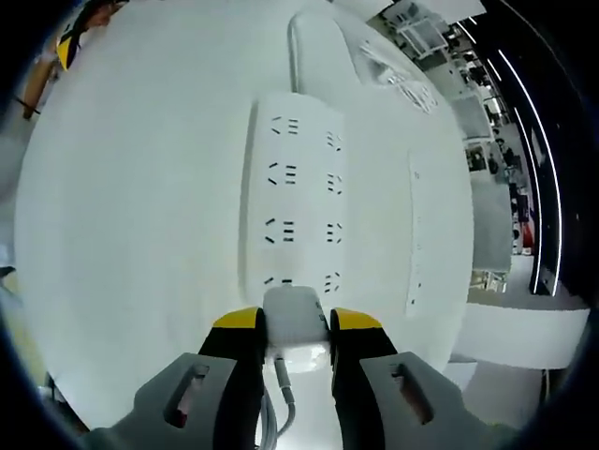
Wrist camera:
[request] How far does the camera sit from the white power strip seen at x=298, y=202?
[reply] 15.3 centimetres
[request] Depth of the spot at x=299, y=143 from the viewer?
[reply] 15.5 centimetres
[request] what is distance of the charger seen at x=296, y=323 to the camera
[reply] 9.5 centimetres
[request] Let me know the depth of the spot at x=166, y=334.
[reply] 12.3 centimetres
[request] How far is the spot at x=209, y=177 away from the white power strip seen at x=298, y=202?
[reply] 7.7 centimetres
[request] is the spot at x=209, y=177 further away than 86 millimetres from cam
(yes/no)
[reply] yes
